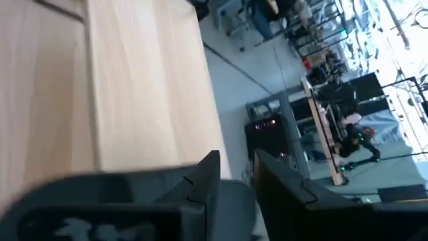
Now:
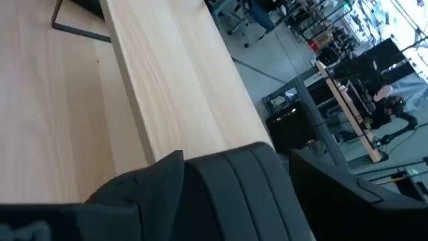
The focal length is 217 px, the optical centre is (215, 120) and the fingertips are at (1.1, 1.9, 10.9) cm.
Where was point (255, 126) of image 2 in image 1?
[214, 140]
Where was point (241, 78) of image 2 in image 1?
[212, 91]
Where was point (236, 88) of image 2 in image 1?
[205, 102]
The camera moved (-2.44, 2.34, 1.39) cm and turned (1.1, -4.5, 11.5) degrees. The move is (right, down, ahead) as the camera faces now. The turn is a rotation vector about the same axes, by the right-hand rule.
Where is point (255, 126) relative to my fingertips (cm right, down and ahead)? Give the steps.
Same point in image 1: (214, 140)
Lens distortion: small
Corrected for the turn = (214, 140) rotated by (-1.1, 4.5, -11.5) degrees = (235, 142)
Parallax in x = 235 - 255 = -20 px
Pixels from centre = 235 - 215 = 20 px
Depth = (focal length × move right - pixels from centre × move ahead) / parallax = (217 × (-2.44) - 20 × 1.39) / (-20) = (-529.48 - 27.8) / (-20) = -557.28 / (-20) = 27.9 cm
Right of the camera = (x - centre x) × depth / focal length = (255 - 215) × 27.9 / 217 = 5.1 cm
Down from the camera = (y - centre y) × depth / focal length = (126 - 120) × 27.9 / 217 = 0.8 cm
Offset = (right, down, depth) - fingertips = (5.1, 0.8, 27.9) - (1.1, 1.9, 10.9) = (4.0, -1.1, 17.0) cm
Is that point where the fingertips would close? no
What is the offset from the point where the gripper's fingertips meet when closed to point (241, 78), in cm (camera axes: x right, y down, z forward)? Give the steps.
Same point in image 1: (212, 91)
Lens distortion: small
Corrected for the turn = (212, 91) rotated by (-1.1, 4.5, -11.5) degrees = (224, 95)
Parallax in x = 224 - 241 = -17 px
Pixels from centre = 224 - 215 = 9 px
Depth = (focal length × move right - pixels from centre × move ahead) / parallax = (217 × (-2.44) - 9 × 1.39) / (-17) = (-529.48 - 12.51) / (-17) = -541.99 / (-17) = 31.9 cm
Right of the camera = (x - centre x) × depth / focal length = (241 - 215) × 31.9 / 217 = 3.8 cm
Down from the camera = (y - centre y) × depth / focal length = (78 - 120) × 31.9 / 217 = -6.2 cm
Offset = (right, down, depth) - fingertips = (3.8, -6.2, 31.9) - (1.1, 1.9, 10.9) = (2.7, -8.1, 21.0) cm
Is that point where the fingertips would close? no
